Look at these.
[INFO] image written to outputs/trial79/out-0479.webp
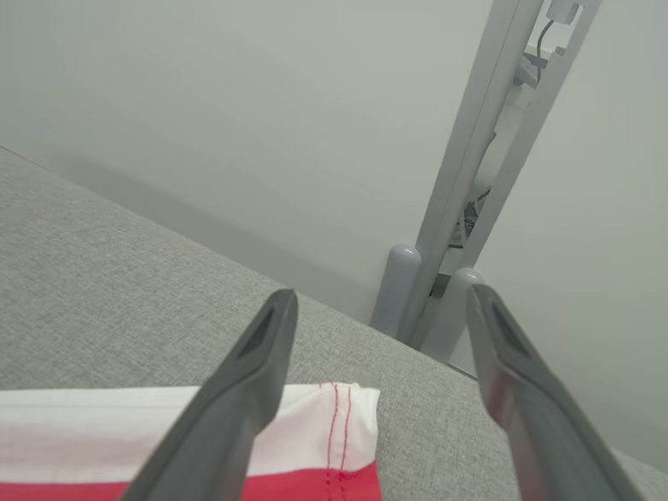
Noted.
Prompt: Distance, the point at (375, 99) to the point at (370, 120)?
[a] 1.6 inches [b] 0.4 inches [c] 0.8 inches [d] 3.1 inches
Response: c

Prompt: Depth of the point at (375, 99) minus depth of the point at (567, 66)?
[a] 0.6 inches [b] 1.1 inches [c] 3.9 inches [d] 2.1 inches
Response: c

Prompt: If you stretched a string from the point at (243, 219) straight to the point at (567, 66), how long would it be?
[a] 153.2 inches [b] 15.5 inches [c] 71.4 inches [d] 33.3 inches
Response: b

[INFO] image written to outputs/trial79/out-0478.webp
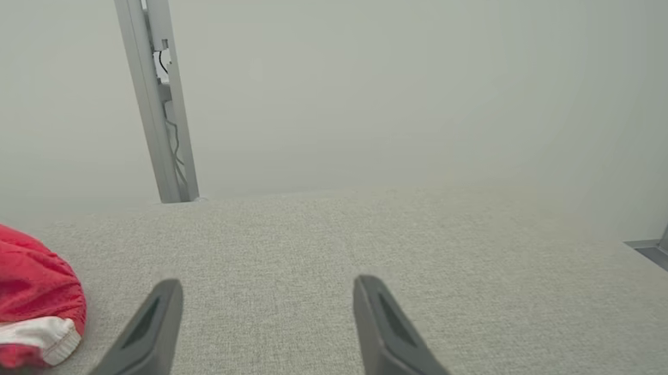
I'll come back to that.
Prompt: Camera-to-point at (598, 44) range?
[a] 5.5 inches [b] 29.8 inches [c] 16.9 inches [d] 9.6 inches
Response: b

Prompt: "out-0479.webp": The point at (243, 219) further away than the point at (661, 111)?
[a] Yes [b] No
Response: a

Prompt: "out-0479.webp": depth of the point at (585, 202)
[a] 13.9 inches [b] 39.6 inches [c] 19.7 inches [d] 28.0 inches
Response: a

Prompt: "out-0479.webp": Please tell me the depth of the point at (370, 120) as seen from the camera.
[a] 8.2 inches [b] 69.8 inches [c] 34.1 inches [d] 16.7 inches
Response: d

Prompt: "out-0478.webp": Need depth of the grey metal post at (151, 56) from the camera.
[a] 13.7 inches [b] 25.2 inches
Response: b

